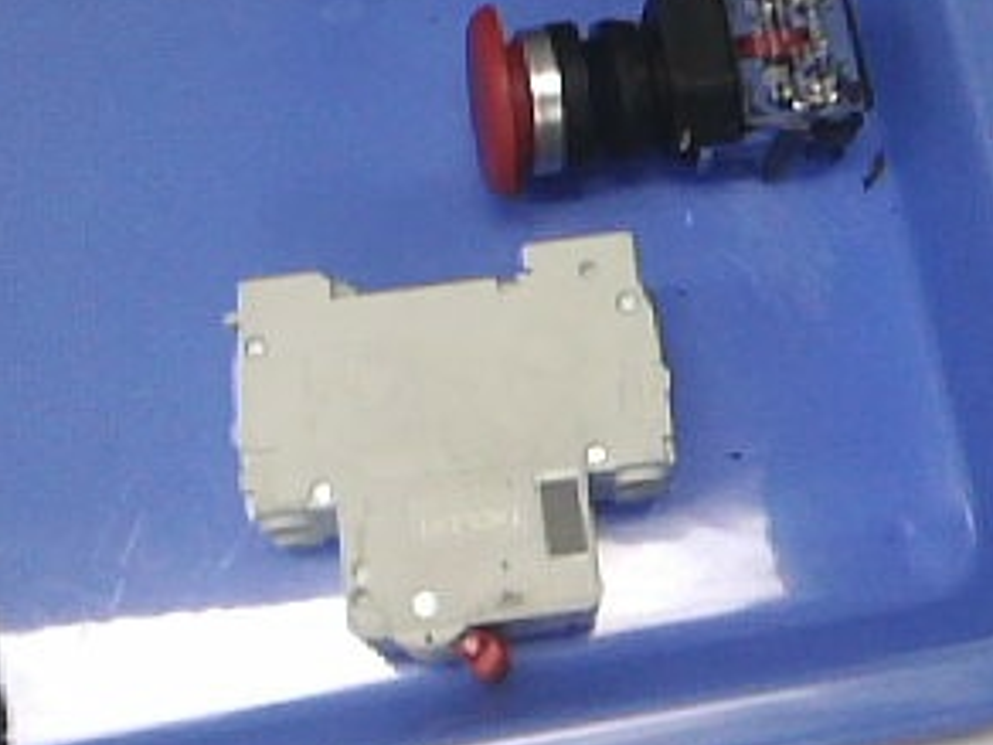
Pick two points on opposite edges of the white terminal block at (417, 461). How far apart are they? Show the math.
Physical span ~ 7.7 cm
Opposite edges: (243, 484), (671, 428)
Span in pixels = sqrt((671 - 243)**2 + (484 - 428)**2) = 432 px
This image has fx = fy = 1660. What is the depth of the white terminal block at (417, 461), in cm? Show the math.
Distance = focal length * physical span / span in pixels = 1660 * 7.7 / 432 = 29.6 cm
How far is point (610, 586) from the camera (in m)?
0.321
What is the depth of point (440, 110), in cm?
35.1
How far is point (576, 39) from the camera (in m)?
0.322
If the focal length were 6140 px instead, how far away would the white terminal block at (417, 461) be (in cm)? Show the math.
Distance = focal length * physical span / span in pixels = 6140 * 7.7 / 432 = 109.4 cm
